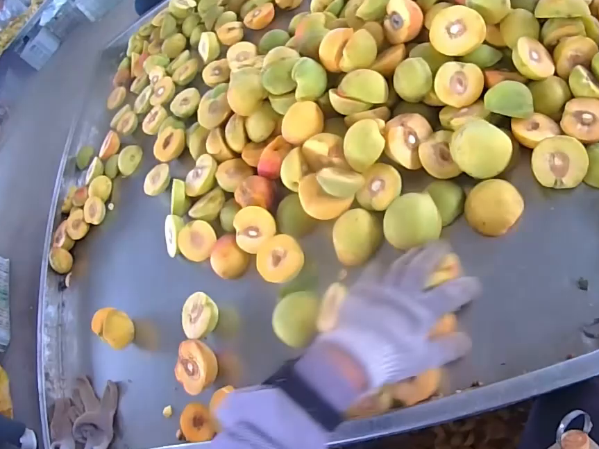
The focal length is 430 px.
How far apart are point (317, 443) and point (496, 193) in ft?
1.004

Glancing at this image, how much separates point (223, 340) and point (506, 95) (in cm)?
48.6

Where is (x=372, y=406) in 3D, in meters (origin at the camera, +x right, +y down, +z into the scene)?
(0.065, 0.184, 0.402)

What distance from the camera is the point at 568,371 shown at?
0.987 feet

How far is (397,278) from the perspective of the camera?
0.406m

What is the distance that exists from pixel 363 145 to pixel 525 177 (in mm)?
193

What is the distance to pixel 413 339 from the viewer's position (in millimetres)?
357

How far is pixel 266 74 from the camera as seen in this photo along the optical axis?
550 mm

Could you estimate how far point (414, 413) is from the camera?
358mm

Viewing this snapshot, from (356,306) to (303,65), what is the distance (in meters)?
0.325

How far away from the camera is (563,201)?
16.08 inches

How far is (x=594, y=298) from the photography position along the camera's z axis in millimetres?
351

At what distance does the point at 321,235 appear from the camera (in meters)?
0.556

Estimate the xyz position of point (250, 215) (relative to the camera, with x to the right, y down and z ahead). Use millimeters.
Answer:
(-66, -12, 565)

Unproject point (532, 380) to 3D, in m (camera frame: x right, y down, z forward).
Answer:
(0.196, 0.138, 0.313)

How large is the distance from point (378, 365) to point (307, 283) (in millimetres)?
213

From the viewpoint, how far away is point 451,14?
458mm
